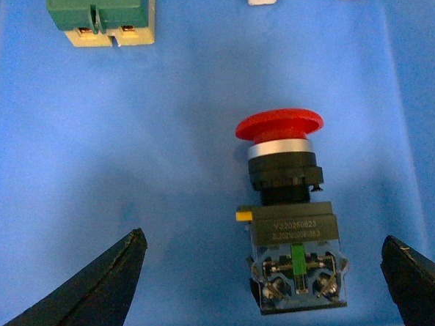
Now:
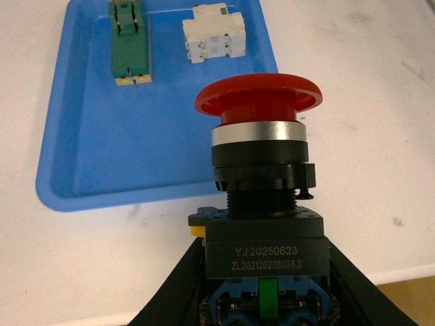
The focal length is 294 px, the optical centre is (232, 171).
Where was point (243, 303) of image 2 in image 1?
moved
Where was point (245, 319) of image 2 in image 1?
moved
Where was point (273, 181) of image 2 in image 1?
moved
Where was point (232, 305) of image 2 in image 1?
moved
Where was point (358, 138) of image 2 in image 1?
out of view
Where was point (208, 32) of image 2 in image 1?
out of view
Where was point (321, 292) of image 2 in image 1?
on the gripper
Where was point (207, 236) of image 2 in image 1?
on the gripper
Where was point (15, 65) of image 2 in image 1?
out of view
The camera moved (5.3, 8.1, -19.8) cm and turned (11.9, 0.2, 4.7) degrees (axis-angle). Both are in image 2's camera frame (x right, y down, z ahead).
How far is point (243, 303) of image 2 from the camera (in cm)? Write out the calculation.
Same point in image 1: it moved, so can't triangulate
Depth by eye ≈ 7.3 cm
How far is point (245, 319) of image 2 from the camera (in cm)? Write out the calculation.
Same point in image 1: it moved, so can't triangulate
Depth by eye ≈ 7.3 cm
